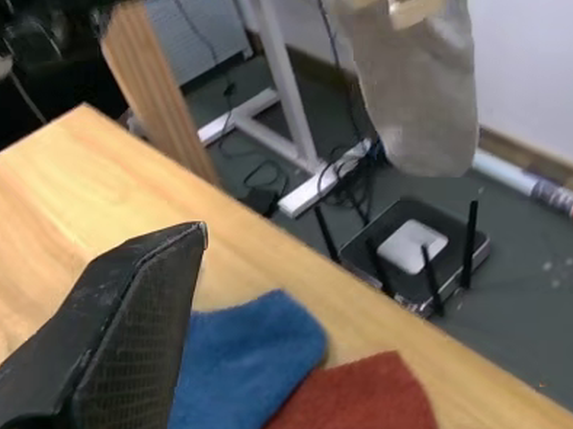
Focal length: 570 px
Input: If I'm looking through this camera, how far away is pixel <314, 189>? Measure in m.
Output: roughly 1.300 m
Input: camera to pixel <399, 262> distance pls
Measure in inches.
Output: roughly 41.7 in
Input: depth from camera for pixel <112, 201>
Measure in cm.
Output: roughly 47.5 cm
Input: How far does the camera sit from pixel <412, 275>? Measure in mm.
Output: roughly 1038 mm
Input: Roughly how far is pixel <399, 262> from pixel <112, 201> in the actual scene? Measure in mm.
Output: roughly 689 mm
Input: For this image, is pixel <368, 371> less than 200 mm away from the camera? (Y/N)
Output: N
